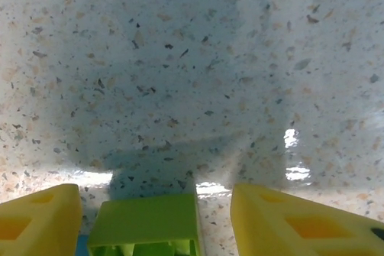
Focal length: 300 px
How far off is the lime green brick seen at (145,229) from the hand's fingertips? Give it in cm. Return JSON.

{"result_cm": 1.0}

